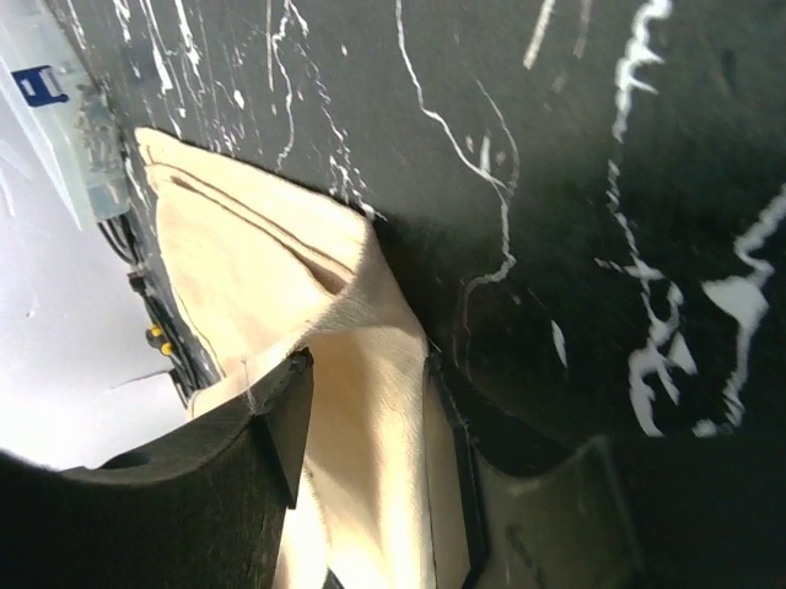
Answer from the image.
Operator: How far am I from the plain tan woven cloth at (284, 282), measured at the fingertips? Answer in mm.
Robot: 82mm
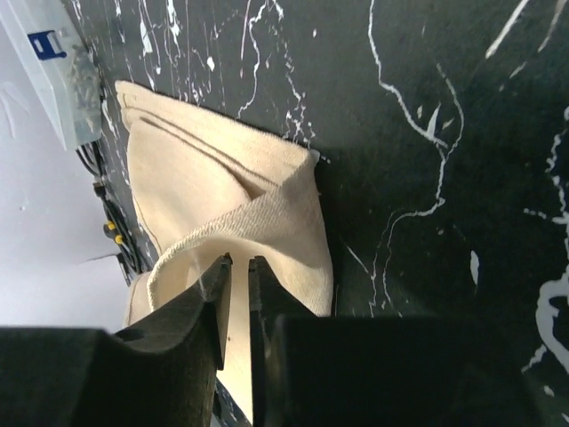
Operator: How far am I from the plain tan woven cloth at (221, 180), measured at the fingertips? Answer in mm.
Robot: 76mm
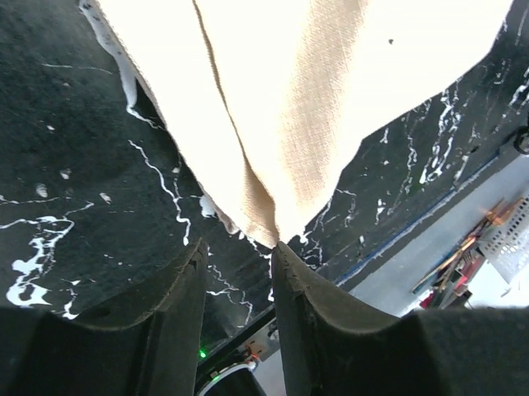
Operator: How far am I from the plain tan woven cloth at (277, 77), measured at the fingertips? Answer in mm.
Robot: 82mm
